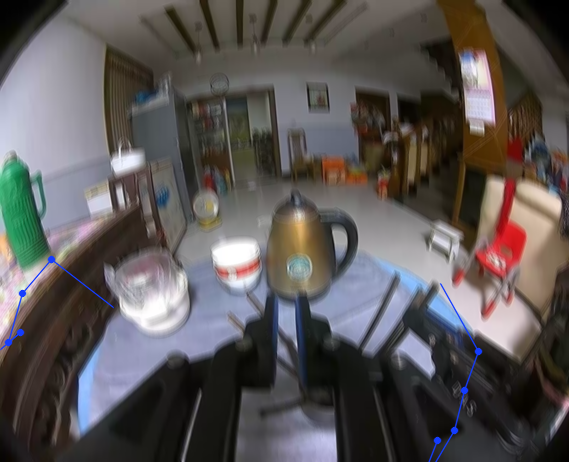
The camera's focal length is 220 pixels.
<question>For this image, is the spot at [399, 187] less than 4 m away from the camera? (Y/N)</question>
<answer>Y</answer>
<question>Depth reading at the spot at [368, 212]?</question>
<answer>Around 2.60 m.</answer>
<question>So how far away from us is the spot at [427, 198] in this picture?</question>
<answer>Its depth is about 2.45 m.</answer>
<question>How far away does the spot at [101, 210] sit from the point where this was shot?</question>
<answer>That's 1.25 m.</answer>
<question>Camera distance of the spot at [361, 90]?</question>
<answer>Somewhere near 3.82 m.</answer>
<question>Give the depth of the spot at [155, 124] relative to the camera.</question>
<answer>The spot at [155, 124] sits about 2.12 m away.</answer>
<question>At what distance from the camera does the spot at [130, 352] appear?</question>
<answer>0.36 m, roughly.</answer>
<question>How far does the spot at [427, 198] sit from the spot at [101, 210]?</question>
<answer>That's roughly 3.57 m.</answer>
